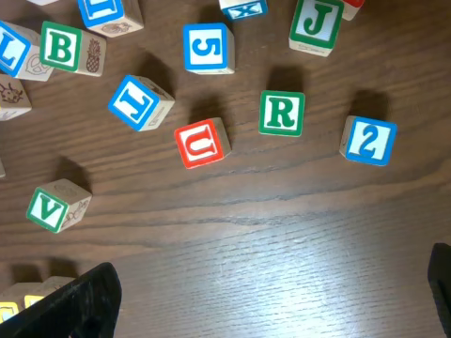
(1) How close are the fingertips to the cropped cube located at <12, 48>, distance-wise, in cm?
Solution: 24.9 centimeters, roughly.
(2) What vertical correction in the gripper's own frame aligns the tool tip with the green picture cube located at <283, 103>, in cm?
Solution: Go 2.4 centimeters up.
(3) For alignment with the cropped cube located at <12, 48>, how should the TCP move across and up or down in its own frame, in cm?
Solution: You'd move 18.2 centimeters left and 5.9 centimeters up.
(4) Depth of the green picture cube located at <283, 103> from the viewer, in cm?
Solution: Around 20.8 centimeters.
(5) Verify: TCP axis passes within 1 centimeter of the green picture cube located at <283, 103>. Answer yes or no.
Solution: No
